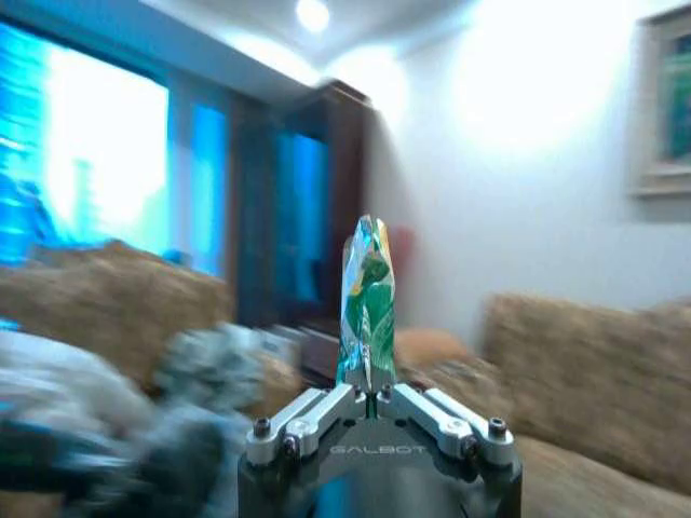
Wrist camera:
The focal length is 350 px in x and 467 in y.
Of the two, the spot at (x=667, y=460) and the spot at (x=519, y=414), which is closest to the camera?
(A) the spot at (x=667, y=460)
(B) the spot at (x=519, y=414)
A
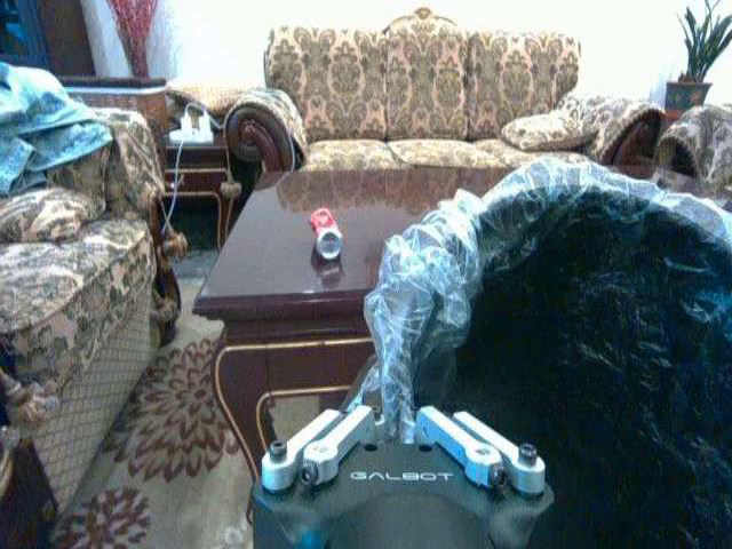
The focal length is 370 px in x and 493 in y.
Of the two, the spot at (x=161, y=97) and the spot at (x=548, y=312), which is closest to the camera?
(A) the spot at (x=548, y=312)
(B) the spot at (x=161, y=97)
A
